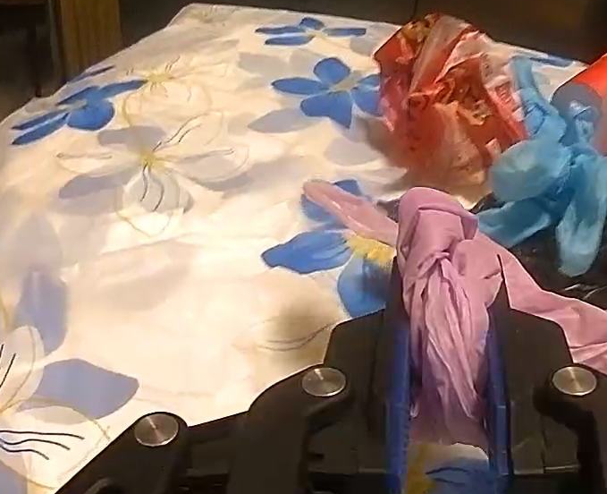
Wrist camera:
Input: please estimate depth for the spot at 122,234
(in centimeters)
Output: approx. 24.4 centimeters
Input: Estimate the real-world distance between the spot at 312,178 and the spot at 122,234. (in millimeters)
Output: approx. 103 millimeters
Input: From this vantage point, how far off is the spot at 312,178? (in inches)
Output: approx. 11.3 inches
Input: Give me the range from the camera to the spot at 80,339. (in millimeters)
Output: approx. 199 millimeters
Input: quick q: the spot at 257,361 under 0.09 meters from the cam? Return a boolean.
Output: false
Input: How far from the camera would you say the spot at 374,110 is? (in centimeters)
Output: approx. 35.2 centimeters
